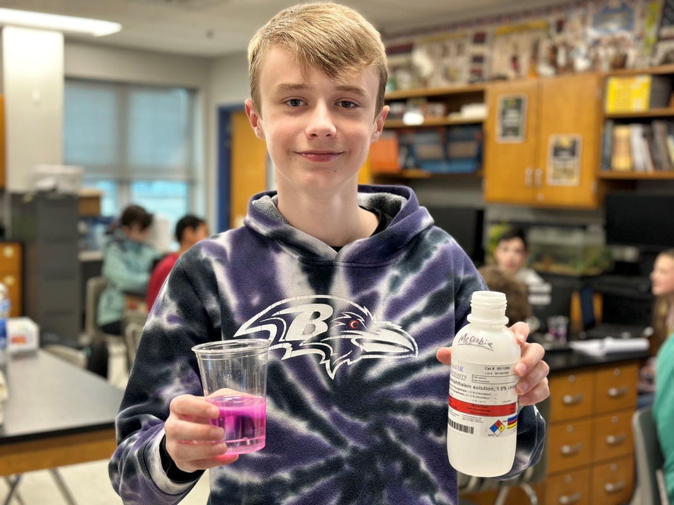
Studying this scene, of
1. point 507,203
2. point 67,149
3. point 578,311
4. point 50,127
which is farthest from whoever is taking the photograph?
point 67,149

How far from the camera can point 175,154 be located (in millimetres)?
10180

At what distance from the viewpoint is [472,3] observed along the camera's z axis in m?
6.27

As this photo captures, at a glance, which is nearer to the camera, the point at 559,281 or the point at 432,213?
the point at 559,281

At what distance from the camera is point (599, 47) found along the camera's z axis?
5.64 m

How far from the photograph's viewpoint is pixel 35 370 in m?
2.69

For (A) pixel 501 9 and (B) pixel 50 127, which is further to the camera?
(B) pixel 50 127

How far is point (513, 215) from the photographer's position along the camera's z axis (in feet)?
21.2

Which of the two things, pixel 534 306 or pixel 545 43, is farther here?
pixel 545 43

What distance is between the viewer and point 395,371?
1.06 meters

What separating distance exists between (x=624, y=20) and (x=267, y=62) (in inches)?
207

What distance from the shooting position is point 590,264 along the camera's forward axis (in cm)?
554

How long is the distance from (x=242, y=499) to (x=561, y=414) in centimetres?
260

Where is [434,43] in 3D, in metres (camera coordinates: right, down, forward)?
(0.98, -2.10, 7.02)

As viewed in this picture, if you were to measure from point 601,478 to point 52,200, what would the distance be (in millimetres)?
5630

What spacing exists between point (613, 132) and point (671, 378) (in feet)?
11.0

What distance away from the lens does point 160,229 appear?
6.33 meters

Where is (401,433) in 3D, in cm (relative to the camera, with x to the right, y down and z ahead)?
(10, 27, 104)

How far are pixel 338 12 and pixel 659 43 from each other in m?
4.95

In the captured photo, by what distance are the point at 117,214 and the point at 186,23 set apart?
10.2 ft

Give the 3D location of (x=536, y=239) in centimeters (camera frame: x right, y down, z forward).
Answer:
(169, -11, 591)

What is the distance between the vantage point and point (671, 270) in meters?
3.84

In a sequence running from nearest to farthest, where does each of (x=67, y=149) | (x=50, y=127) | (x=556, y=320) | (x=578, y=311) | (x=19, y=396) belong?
(x=19, y=396) → (x=556, y=320) → (x=578, y=311) → (x=50, y=127) → (x=67, y=149)
